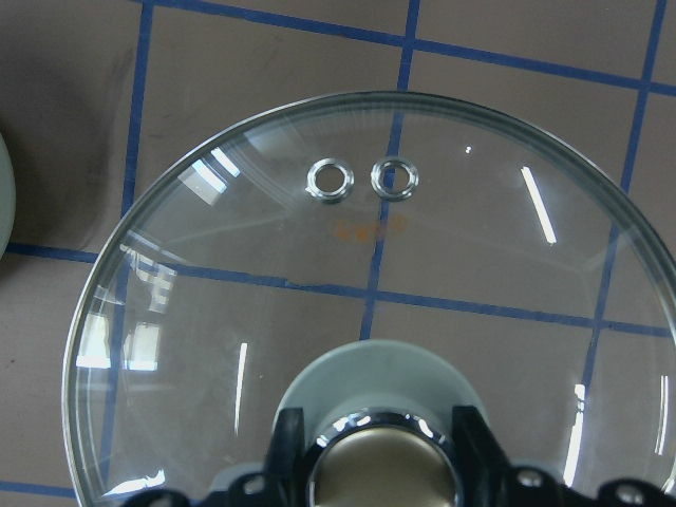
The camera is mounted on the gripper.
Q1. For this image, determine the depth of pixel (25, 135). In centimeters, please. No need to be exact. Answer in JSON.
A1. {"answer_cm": 44}

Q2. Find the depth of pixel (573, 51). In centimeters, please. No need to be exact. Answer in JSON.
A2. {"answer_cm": 46}

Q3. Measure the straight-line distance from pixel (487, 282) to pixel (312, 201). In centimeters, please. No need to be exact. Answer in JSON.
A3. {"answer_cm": 26}

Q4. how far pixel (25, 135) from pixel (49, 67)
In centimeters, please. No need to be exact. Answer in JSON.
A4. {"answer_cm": 6}

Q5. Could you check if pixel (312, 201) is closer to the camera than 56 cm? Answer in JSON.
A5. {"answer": true}

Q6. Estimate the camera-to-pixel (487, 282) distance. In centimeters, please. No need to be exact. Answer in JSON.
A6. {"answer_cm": 45}

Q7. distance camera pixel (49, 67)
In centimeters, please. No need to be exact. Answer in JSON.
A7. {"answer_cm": 43}

